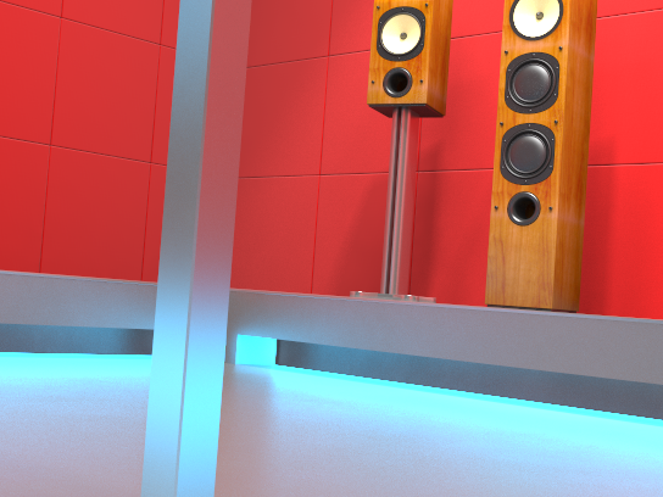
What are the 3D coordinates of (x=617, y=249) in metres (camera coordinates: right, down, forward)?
(0.92, 0.00, 3.61)

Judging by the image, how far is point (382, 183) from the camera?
14.0 ft

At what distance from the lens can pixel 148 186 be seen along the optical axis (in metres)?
4.45

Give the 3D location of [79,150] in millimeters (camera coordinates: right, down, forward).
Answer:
(-991, -387, 4187)

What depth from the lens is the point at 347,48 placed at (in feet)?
14.6

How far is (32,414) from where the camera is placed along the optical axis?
186cm

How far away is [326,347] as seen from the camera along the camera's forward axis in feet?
11.9

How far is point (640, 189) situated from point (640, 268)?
0.84 feet

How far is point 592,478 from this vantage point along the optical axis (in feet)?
5.59

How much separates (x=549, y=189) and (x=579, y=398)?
604 mm

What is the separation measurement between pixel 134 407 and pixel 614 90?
220 cm

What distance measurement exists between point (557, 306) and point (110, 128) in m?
2.00

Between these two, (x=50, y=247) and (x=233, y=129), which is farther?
(x=50, y=247)

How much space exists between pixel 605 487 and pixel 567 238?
1.69 m

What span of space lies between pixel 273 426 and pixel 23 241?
230 centimetres

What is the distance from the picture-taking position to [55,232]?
13.5 feet

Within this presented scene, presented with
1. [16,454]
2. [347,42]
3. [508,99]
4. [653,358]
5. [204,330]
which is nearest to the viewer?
[204,330]

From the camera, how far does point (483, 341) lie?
2983mm

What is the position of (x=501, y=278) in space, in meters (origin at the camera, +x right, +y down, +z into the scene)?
(0.49, 0.09, 3.23)

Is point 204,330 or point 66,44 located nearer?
point 204,330

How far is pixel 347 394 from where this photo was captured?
282cm

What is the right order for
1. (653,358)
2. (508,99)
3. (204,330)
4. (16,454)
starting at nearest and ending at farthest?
(204,330) → (16,454) → (653,358) → (508,99)

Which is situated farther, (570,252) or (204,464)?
(570,252)
